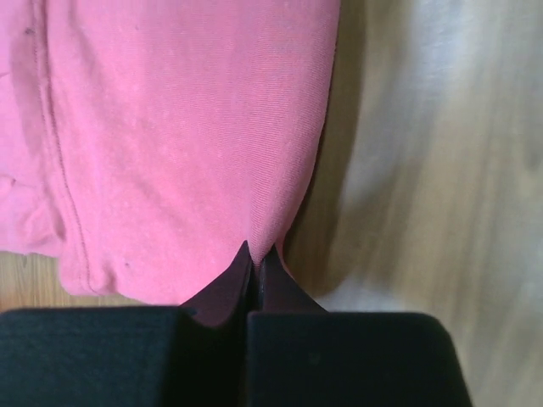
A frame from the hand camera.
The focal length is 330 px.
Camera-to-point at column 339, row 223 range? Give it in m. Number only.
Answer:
0.161
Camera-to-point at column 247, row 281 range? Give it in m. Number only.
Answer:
0.101
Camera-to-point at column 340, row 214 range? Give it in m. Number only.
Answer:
0.160
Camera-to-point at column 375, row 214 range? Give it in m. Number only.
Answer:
0.152
